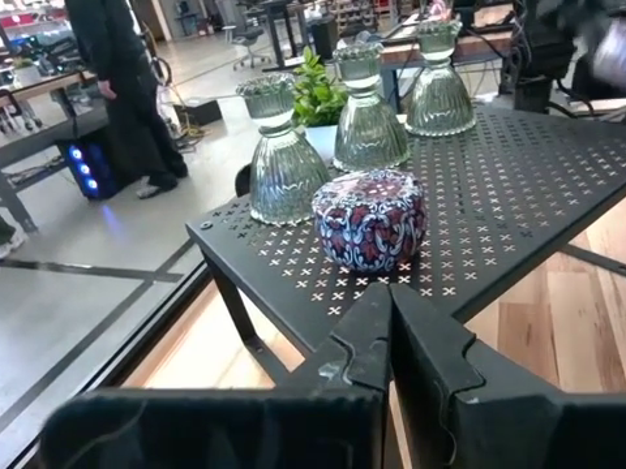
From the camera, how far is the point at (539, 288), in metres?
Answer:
0.40 m
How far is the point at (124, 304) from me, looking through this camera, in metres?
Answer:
2.34 m
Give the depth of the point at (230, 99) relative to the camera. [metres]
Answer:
5.02 m
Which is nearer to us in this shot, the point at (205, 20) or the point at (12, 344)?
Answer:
the point at (12, 344)
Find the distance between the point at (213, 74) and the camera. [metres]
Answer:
4.94 m
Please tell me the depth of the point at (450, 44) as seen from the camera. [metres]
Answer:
0.39 m
